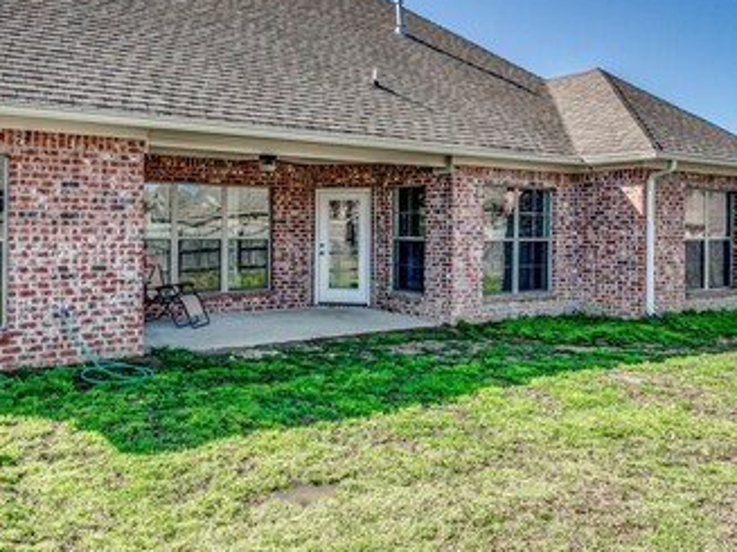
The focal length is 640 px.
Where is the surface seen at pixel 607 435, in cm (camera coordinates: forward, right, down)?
(586, 194, 131)

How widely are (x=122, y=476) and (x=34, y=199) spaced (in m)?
3.98

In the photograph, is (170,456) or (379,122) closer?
(170,456)

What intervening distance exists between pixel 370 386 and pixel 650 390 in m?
2.99

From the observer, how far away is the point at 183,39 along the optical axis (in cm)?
937

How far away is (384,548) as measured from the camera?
357 centimetres

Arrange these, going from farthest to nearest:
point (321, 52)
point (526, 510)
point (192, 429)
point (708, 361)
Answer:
1. point (321, 52)
2. point (708, 361)
3. point (192, 429)
4. point (526, 510)

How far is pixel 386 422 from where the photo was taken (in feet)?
19.0

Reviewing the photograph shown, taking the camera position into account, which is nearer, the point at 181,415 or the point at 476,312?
the point at 181,415

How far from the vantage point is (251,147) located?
9033 millimetres

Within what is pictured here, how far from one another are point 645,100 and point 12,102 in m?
13.1

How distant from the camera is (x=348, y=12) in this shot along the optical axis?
13.5 metres

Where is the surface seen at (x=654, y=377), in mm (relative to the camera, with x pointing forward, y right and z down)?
(8153, 3228, 1138)

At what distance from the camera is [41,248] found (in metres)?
6.85

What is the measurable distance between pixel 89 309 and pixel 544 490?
5.34 metres

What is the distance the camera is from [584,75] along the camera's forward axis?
15166mm

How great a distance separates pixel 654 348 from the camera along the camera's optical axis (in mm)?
10060

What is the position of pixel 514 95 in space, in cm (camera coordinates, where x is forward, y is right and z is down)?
(1402, 302, -387)

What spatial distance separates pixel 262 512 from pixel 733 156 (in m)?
12.8

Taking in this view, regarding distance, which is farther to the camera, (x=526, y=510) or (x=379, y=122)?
(x=379, y=122)

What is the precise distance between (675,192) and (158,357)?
1002 cm

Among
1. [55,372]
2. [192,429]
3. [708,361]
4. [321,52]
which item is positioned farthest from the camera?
[321,52]

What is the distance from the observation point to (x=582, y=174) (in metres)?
13.1
